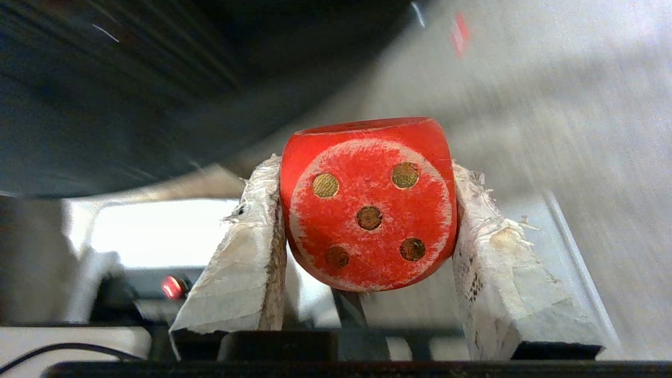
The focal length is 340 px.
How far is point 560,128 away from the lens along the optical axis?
2.025 ft

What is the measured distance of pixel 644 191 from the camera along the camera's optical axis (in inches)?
22.87

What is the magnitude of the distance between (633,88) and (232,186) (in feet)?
2.57

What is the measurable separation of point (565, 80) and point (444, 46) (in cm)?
23.1

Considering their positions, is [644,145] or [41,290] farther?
[41,290]

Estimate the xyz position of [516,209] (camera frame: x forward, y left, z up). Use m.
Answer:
(0.619, -0.331, -0.032)

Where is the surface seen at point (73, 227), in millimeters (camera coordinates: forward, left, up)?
(823, 643, -86)

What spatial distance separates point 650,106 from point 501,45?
10.87 inches

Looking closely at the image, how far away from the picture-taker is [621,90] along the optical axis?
603mm

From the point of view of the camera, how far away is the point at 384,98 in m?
0.69

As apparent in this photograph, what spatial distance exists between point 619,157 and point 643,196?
0.08 m

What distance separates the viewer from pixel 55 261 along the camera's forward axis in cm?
82.9

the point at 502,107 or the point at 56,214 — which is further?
the point at 56,214

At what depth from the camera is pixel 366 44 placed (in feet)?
2.30

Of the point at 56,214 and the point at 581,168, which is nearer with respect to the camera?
the point at 581,168

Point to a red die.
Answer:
[367, 205]

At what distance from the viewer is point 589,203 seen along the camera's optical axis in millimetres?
597

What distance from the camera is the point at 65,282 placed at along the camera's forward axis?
32.11 inches
